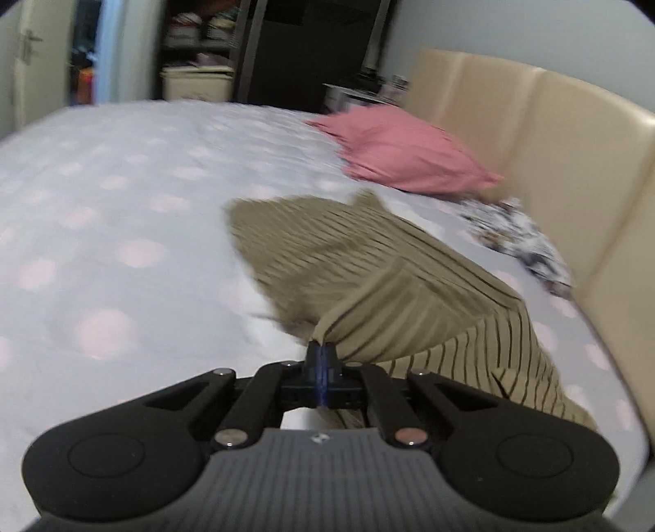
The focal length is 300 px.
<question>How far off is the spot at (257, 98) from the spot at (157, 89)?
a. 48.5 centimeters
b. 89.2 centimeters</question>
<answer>b</answer>
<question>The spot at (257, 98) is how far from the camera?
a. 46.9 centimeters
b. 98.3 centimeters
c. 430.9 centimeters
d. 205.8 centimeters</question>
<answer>d</answer>
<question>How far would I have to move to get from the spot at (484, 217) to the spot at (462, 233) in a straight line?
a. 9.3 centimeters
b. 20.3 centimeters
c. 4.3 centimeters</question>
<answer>a</answer>
